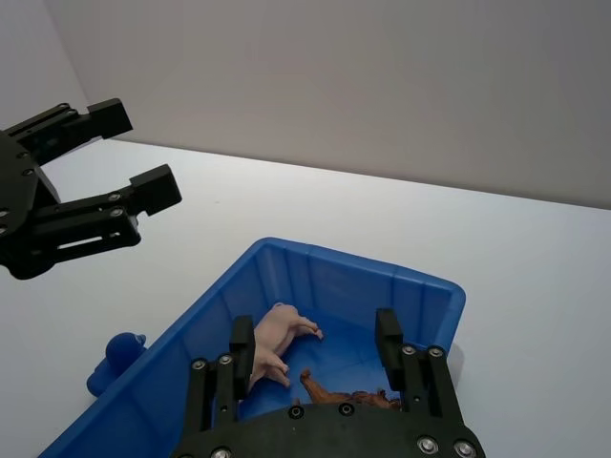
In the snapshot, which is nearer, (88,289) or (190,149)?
(88,289)

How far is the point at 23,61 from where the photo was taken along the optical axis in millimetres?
667

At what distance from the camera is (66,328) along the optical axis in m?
0.385

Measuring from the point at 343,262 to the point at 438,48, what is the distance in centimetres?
29.0

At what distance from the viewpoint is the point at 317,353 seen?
31.8 cm

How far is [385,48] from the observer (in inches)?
17.77

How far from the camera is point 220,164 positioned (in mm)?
645

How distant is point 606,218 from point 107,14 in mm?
783

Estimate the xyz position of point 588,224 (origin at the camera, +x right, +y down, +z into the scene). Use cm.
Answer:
(31.3, -0.5, 40.9)

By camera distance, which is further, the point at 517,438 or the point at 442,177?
the point at 442,177

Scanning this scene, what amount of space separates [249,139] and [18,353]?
1.412 feet

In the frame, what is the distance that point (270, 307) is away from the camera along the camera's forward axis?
360 mm

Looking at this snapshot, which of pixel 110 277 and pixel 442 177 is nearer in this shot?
pixel 110 277

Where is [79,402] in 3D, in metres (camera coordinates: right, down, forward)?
(-0.189, 0.146, 0.314)

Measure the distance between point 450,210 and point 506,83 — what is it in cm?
15.3

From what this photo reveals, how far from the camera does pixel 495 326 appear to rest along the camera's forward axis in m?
0.324

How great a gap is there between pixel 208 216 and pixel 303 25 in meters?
0.281

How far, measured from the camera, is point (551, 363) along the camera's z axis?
290 millimetres

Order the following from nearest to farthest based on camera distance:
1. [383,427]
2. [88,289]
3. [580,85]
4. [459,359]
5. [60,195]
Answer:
[383,427] → [459,359] → [580,85] → [88,289] → [60,195]

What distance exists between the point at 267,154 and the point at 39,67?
466 mm

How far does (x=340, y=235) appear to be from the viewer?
45.3cm

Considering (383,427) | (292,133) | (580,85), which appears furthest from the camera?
(292,133)

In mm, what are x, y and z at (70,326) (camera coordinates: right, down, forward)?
(-243, 101, 387)
